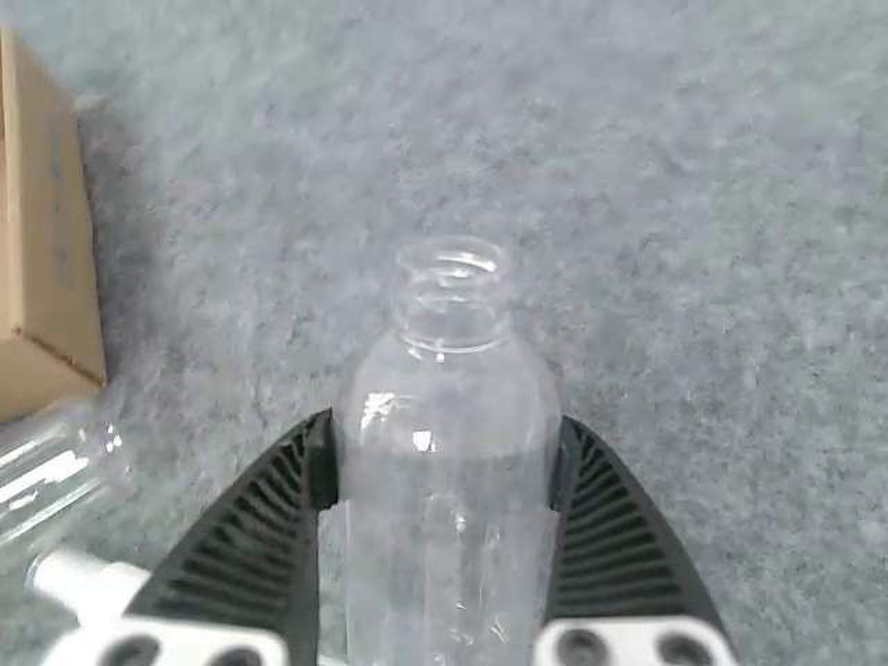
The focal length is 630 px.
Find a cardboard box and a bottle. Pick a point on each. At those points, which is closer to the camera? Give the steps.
Cardboard box: at (50, 332), depth ≈ 20.6 cm
Bottle: at (448, 412), depth ≈ 12.2 cm
Depths: 12.2 < 20.6
Answer: bottle
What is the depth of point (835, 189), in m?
0.262
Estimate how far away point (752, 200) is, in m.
0.261
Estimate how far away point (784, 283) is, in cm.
24.6
